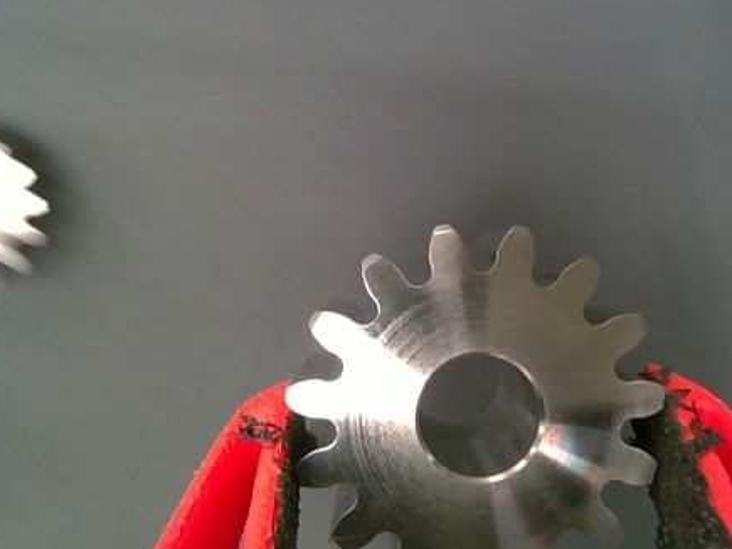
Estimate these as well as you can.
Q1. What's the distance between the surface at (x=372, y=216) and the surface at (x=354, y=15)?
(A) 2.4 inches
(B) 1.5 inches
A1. (A)

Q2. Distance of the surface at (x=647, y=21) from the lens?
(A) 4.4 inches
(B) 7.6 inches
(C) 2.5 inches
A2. (B)

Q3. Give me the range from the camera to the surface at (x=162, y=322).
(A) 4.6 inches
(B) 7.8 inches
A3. (B)

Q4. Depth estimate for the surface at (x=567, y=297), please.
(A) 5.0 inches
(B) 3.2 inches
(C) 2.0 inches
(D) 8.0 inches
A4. (B)

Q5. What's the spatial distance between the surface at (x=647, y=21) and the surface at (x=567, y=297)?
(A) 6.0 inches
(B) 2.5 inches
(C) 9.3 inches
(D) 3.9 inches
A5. (A)

